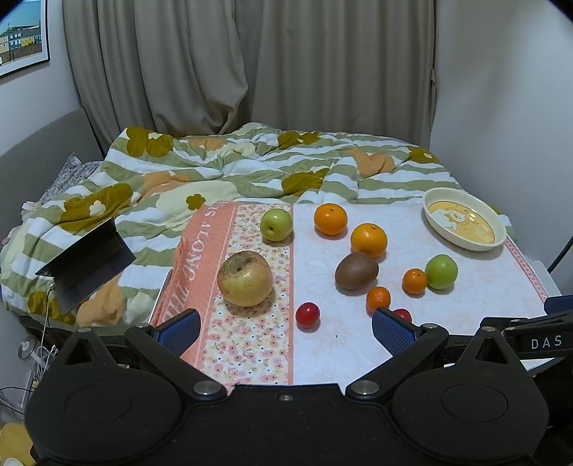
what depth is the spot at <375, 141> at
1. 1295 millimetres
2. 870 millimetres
1.
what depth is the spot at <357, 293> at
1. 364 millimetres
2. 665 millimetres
1.
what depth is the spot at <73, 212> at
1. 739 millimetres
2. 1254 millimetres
1.
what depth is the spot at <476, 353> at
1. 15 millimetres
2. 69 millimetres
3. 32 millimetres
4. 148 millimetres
2.
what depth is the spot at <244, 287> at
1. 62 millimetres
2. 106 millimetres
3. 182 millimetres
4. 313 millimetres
4.
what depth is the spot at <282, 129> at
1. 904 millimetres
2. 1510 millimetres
2.
